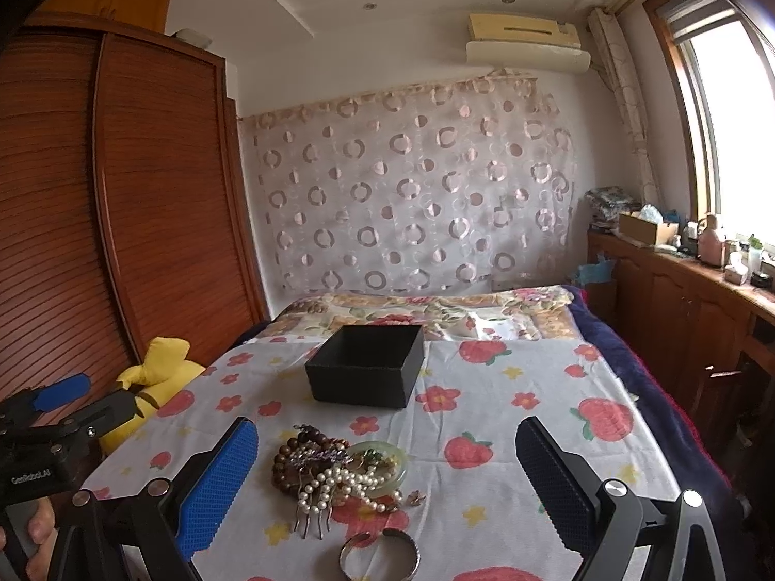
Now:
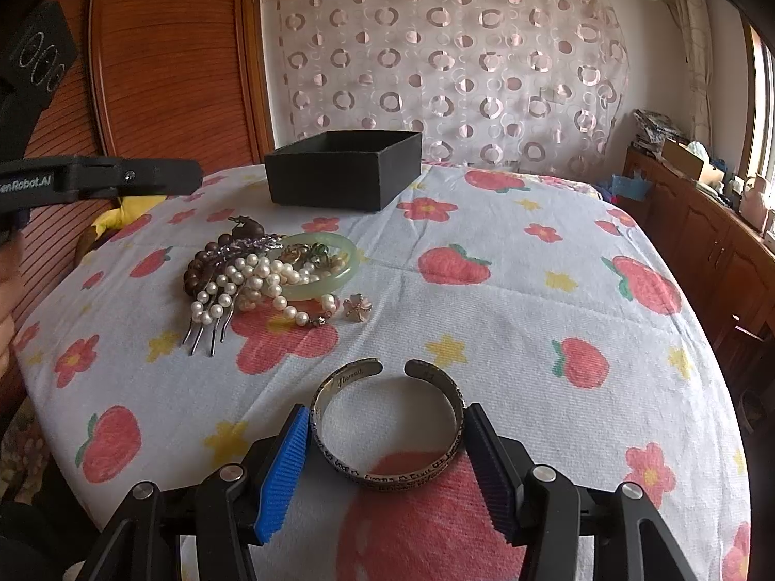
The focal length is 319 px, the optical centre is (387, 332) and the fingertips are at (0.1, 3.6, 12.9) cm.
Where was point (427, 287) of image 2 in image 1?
[455, 473]
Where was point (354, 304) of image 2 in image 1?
[415, 497]
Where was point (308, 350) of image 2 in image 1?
[392, 529]
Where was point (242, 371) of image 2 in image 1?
[353, 547]
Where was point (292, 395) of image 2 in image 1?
[393, 558]
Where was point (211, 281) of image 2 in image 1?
[306, 484]
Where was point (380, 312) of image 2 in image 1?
[430, 497]
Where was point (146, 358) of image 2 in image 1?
[267, 543]
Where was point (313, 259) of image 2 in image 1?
[373, 462]
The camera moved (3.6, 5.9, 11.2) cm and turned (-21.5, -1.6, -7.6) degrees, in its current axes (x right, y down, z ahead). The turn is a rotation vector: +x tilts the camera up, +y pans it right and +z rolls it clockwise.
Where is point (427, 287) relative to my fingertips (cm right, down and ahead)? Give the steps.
Same point in image 1: (455, 473)
Lens distortion: too large to triangulate
Depth ≈ 19.1 cm
Right of the camera = (x − centre x) × depth ÷ focal length = (427 − 387) × 19.1 ÷ 319 = 2.4 cm
Down from the camera = (y − centre y) × depth ÷ focal length = (287 − 332) × 19.1 ÷ 319 = -2.7 cm
Offset = (right, down, depth) − fingertips = (2.4, -2.7, 19.1) − (0.1, 3.6, 12.9) = (2.3, -6.3, 6.2) cm
Between the fingers? no
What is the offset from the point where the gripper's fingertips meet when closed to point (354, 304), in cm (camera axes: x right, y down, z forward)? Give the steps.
Same point in image 1: (415, 497)
Lens distortion: too large to triangulate
Depth ≈ 16.8 cm
Right of the camera = (x − centre x) × depth ÷ focal length = (354 − 387) × 16.8 ÷ 319 = -1.7 cm
Down from the camera = (y − centre y) × depth ÷ focal length = (304 − 332) × 16.8 ÷ 319 = -1.5 cm
Offset = (right, down, depth) − fingertips = (-1.7, -1.5, 16.8) − (0.1, 3.6, 12.9) = (-1.8, -5.1, 3.9) cm
Between the fingers? no
